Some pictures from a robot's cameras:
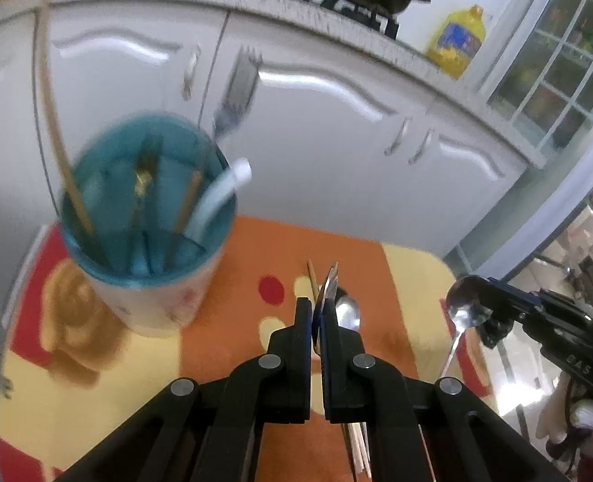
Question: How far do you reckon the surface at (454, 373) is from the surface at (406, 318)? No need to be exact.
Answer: 11 cm

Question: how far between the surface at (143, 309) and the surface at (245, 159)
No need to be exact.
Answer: 49 cm

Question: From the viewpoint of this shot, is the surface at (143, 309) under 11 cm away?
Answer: no

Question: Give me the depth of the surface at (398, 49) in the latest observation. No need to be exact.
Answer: 39 cm

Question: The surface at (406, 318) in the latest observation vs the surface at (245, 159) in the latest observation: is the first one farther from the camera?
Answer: no

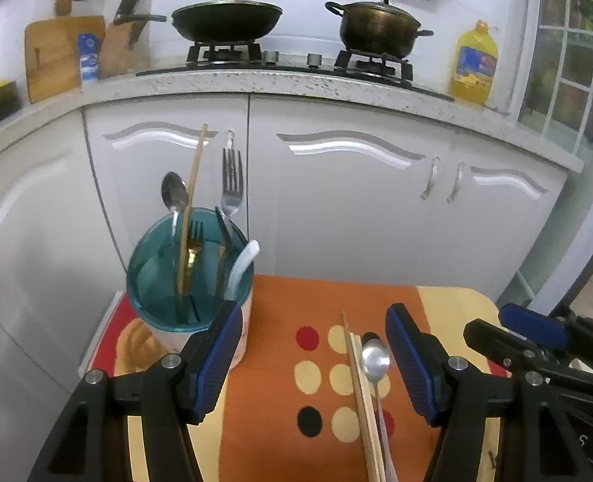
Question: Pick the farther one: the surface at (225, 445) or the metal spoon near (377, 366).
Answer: the metal spoon near (377, 366)

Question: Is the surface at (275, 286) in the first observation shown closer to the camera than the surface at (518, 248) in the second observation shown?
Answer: yes

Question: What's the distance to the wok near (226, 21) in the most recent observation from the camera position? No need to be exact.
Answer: 54 cm

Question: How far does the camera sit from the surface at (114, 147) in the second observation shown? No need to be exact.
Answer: 57 cm

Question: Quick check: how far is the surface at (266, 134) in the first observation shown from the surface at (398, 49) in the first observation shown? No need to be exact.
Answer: 31 cm

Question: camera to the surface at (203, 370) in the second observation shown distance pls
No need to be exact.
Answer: 8 cm

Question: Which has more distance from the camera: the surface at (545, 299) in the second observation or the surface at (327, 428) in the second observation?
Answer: the surface at (545, 299) in the second observation

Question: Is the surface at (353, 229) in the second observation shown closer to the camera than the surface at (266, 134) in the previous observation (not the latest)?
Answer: no

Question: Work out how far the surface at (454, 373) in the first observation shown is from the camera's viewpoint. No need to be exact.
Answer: 30 cm

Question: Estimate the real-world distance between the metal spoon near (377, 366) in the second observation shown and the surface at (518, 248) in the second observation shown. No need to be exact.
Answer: 75 cm

